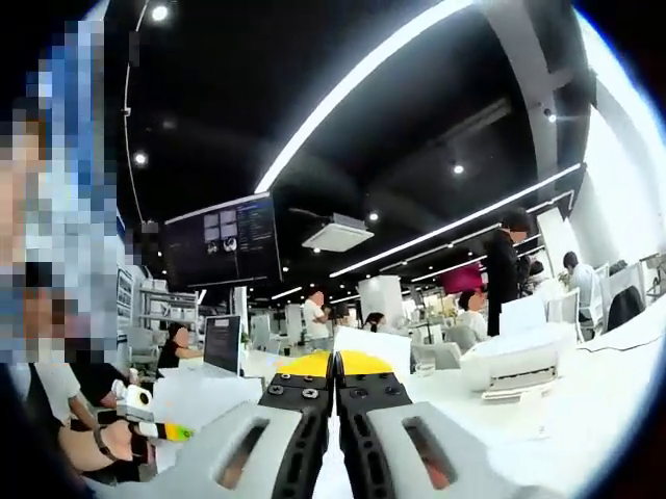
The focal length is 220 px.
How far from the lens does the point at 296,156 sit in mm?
2413

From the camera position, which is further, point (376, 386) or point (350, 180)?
point (350, 180)

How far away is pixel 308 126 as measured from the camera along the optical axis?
1.550 meters

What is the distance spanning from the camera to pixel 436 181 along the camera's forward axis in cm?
292.8

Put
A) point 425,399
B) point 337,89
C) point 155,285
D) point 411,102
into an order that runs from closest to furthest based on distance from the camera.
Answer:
1. point 425,399
2. point 337,89
3. point 411,102
4. point 155,285

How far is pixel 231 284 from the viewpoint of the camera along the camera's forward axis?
80.3cm

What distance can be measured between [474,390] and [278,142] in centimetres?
266.5

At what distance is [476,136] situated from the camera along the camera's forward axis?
2032mm

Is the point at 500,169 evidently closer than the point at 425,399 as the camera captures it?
No

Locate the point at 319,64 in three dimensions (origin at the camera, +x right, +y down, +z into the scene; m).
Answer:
(-0.121, -1.662, 1.403)

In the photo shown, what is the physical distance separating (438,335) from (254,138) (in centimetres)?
447.4

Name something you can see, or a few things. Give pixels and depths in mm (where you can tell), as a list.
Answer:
- white printer (517, 366)
- dark monitor (220, 241): 813 mm

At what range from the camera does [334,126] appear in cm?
204.6

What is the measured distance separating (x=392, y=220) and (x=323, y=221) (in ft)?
4.545

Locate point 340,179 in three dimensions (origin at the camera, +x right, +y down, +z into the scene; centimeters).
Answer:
(9.7, -99.8, 286.3)

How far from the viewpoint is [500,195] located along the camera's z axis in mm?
3197

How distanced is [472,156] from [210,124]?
10.799ft

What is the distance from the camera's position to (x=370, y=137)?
86.90 inches
